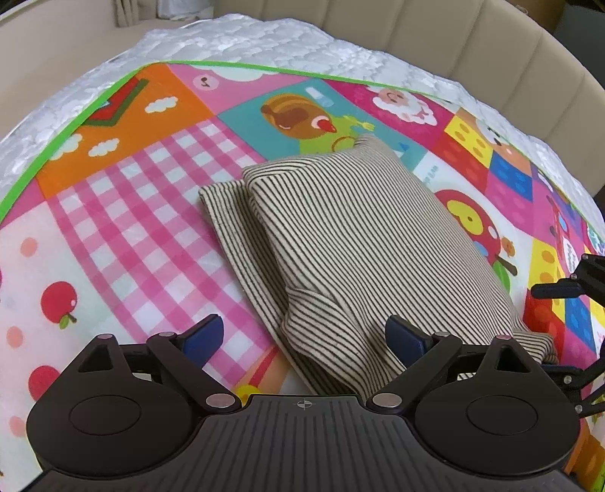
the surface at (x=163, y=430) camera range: 4.6 centimeters
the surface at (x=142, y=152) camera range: 21.4 centimeters
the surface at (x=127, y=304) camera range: 16.3 centimeters
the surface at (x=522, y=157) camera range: 45.3 centimeters
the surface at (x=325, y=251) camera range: 17.3 centimeters
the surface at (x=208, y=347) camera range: 12.2 centimeters
